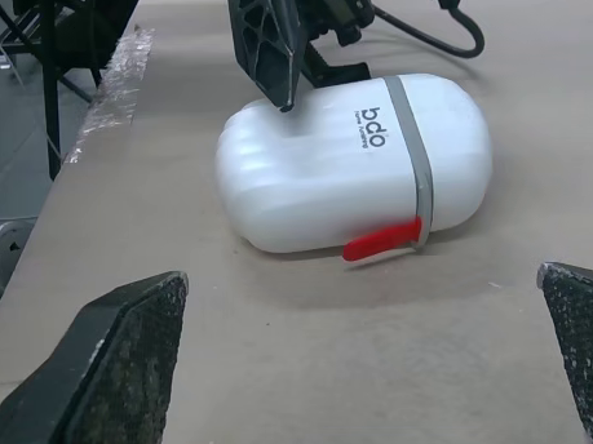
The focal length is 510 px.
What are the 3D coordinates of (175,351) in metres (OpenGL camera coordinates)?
(-0.022, -0.024, -0.095)

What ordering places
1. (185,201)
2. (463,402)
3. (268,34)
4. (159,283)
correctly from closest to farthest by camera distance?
(159,283), (463,402), (268,34), (185,201)

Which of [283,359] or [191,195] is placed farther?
[191,195]

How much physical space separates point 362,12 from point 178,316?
0.180m

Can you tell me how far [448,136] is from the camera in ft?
0.614

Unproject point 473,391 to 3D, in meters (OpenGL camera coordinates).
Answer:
(0.055, -0.053, -0.154)

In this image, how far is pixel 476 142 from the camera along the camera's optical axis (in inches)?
7.40

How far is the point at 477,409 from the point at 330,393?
4.5 cm

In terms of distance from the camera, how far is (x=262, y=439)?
0.147 m

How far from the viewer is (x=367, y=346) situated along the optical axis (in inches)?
6.69

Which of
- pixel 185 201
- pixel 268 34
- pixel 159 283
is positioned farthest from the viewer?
pixel 185 201

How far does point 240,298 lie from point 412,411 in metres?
0.074

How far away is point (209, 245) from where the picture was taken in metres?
0.215

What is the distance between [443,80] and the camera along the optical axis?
0.206 m

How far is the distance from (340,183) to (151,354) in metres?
0.115

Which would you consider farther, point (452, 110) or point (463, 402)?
point (452, 110)

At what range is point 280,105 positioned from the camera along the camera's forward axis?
0.604 feet

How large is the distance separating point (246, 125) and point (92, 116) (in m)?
0.153

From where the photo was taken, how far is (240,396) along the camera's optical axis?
0.159 m

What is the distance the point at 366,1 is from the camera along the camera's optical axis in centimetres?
22.6

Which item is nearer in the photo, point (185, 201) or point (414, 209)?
point (414, 209)

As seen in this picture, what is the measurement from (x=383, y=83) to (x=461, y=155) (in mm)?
44

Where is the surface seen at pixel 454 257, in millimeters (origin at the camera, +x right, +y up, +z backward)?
(63, -14, -199)
